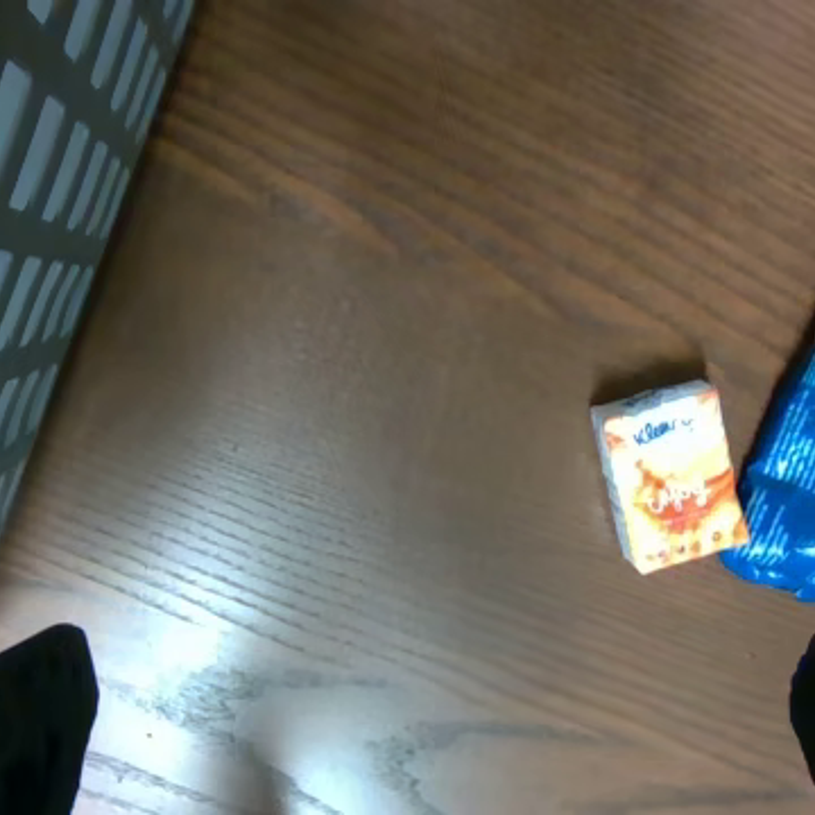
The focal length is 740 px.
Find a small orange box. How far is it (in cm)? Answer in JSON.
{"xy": [657, 429], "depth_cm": 31.2}
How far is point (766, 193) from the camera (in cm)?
33.7
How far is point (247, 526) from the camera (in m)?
0.322
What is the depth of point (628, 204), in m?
0.329
